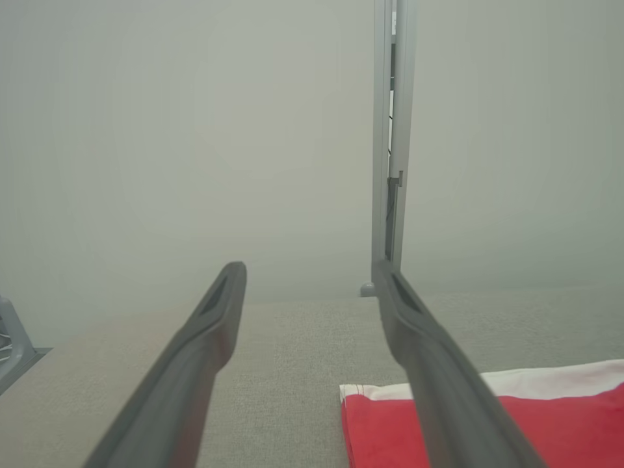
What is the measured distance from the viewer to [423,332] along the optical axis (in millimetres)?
75

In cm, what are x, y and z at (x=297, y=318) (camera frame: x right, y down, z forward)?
(-2.0, 11.4, 43.3)

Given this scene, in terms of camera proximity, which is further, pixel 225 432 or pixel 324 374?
pixel 324 374

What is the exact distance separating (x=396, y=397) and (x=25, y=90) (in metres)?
0.805

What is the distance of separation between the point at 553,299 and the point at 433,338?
1.537 ft

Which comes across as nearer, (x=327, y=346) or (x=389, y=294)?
(x=389, y=294)

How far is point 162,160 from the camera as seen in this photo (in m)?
0.637

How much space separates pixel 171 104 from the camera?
23.60 inches

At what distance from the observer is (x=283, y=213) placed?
678mm

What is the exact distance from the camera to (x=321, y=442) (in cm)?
25.6

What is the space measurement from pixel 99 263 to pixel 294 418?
64.7 centimetres

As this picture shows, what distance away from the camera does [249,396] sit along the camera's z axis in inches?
12.05

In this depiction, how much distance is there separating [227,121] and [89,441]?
0.524 m

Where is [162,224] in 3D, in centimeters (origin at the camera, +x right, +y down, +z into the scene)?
(-32.2, -1.9, 68.6)

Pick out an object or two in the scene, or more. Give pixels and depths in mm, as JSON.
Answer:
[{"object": "red garment", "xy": [581, 422], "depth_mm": 228}, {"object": "table", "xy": [288, 338], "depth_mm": 390}]

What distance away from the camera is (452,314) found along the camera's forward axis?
40.6 cm

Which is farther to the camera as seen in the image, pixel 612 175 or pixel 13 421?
pixel 612 175

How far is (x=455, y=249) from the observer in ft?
2.337
